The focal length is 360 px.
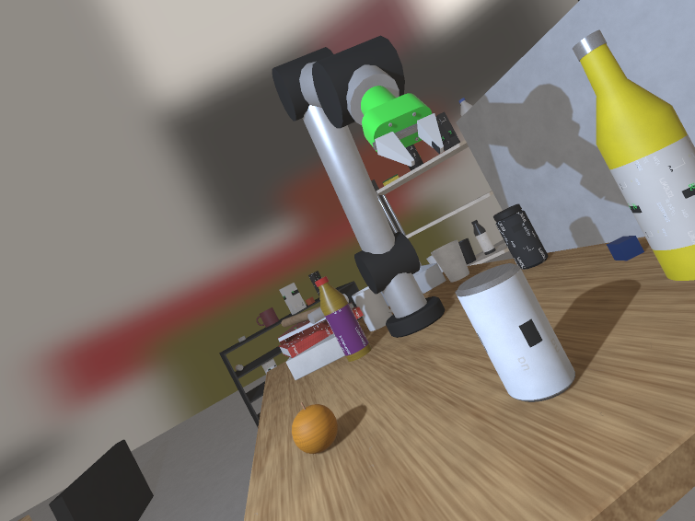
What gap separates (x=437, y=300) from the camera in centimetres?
79.5

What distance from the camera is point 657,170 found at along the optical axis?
1.300 feet

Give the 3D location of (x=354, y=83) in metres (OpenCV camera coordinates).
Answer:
(0.011, -0.253, 0.517)

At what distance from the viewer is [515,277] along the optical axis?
1.105 feet

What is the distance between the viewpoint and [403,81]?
55.7cm

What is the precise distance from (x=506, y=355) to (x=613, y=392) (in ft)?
0.28

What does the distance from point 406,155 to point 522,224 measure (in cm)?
46.3

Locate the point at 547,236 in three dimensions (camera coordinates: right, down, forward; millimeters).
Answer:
(708, -87, 1285)

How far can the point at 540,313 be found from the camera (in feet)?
1.12

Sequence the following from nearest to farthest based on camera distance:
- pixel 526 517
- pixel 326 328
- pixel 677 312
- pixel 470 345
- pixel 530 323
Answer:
pixel 526 517 → pixel 530 323 → pixel 677 312 → pixel 470 345 → pixel 326 328

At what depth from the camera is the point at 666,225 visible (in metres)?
0.41

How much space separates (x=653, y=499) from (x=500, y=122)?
1227 millimetres

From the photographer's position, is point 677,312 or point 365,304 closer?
point 677,312

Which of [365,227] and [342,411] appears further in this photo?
[365,227]

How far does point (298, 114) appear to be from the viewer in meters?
0.71

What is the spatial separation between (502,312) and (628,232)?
0.94 meters

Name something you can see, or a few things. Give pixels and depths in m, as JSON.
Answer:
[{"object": "block", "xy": [625, 248], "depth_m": 0.561}, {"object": "mug", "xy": [372, 308], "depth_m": 0.976}, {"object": "bottle", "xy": [342, 321], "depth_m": 0.795}]

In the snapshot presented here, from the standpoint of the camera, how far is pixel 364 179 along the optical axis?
74.8 cm
